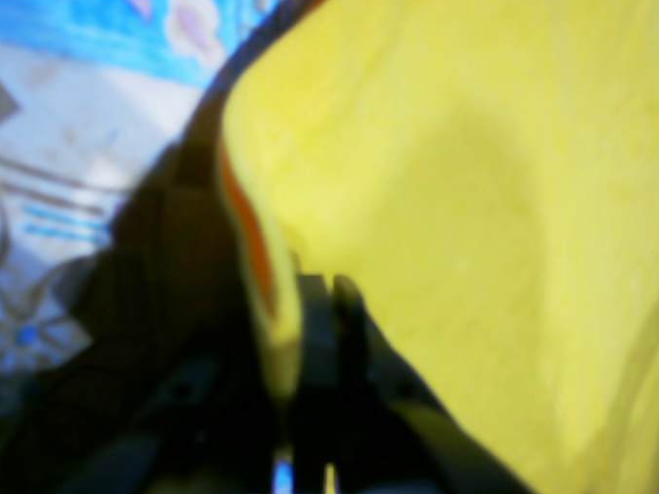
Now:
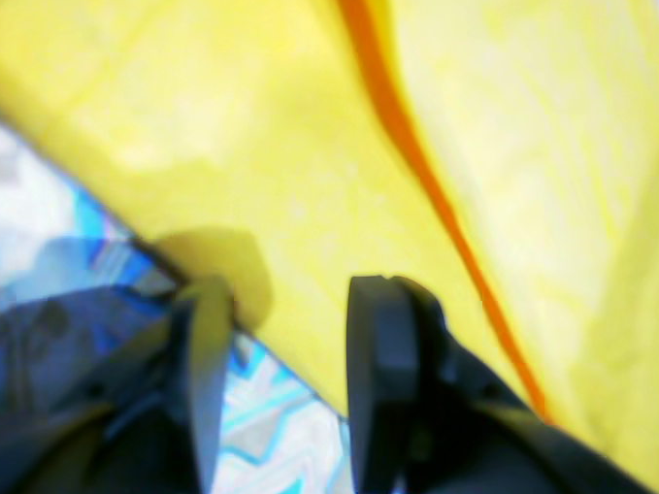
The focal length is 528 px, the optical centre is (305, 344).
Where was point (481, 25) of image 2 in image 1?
[601, 104]
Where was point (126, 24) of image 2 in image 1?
[344, 32]
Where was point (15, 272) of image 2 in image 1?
[182, 289]
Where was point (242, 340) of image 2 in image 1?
hidden
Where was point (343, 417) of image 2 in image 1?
hidden
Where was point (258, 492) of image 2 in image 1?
out of view
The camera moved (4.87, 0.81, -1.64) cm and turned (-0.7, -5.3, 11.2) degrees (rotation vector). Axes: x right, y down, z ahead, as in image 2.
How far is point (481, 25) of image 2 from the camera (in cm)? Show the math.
Same point in image 1: (601, 104)
Lens distortion: small
Corrected for the turn = (601, 104) rotated by (0.7, 5.3, -11.2) degrees = (613, 22)
Parallax in x = 613 - 481 = 132 px
Pixels from centre = 613 - 305 = 308 px
Depth = (focal length * move right - pixels from centre * move ahead) / parallax = (528 * 4.87 - 308 * (-1.64)) / 132 = (2571.36 - (-505.12)) / 132 = 3076.48 / 132 = 23.3 cm
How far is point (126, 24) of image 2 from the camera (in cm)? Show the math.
Same point in image 1: (344, 32)
Lens distortion: small
Corrected for the turn = (344, 32) rotated by (0.7, 5.3, -11.2) degrees = (331, 15)
Parallax in x = 331 - 126 = 205 px
Pixels from centre = 331 - 305 = 26 px
Depth = (focal length * move right - pixels from centre * move ahead) / parallax = (528 * 4.87 - 26 * (-1.64)) / 205 = (2571.36 - (-42.64)) / 205 = 2614 / 205 = 12.8 cm
